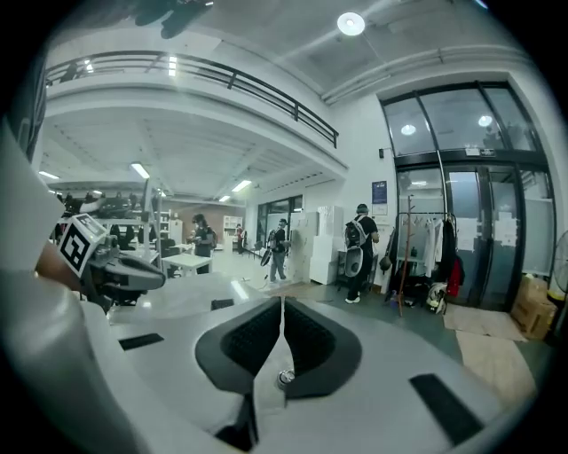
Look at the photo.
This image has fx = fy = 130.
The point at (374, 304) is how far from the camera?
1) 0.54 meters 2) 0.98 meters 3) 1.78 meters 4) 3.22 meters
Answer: 3
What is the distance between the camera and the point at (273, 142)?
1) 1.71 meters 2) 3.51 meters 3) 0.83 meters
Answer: 1
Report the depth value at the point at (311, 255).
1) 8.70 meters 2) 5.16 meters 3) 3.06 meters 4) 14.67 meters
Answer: 3
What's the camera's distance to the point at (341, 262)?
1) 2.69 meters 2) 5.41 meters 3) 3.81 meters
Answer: 1
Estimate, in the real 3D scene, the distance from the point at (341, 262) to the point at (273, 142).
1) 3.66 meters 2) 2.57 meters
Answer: 2
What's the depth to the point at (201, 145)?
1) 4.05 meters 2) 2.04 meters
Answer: 2
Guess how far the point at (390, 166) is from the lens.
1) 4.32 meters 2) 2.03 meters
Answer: 2
